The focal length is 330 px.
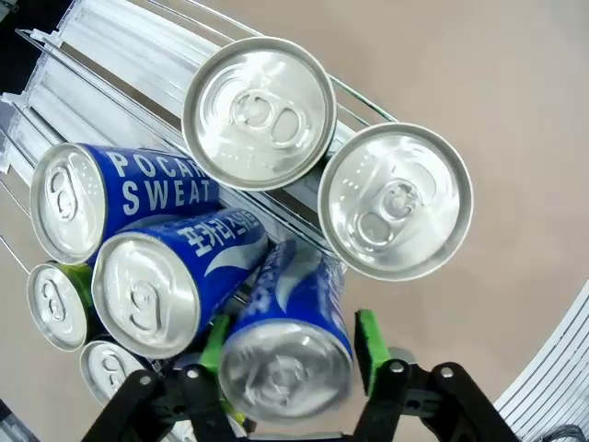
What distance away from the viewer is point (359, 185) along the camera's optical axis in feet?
0.337

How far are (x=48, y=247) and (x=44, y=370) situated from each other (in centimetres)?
34.3

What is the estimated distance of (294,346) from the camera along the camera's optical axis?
10.3cm

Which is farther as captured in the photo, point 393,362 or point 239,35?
point 239,35

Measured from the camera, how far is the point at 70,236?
0.118 meters

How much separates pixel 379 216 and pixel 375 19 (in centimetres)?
19.8

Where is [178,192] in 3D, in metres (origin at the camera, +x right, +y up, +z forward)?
(-0.064, 0.017, 0.171)

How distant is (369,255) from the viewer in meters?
0.107

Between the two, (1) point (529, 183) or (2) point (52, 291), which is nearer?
(2) point (52, 291)

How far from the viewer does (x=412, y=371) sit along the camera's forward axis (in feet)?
0.335

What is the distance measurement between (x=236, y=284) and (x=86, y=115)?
0.743 ft

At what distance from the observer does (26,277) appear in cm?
29.1

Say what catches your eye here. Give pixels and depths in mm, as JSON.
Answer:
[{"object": "dispenser", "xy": [110, 42], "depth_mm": 237}, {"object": "Pocari can", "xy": [300, 295], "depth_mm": 126}]

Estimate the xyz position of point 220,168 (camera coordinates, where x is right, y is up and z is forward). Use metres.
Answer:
(-0.025, 0.019, 0.108)

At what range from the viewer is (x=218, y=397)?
0.089 metres

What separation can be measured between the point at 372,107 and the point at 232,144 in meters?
0.159

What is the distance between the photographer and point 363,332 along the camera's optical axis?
0.127 metres

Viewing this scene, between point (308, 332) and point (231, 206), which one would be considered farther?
point (231, 206)
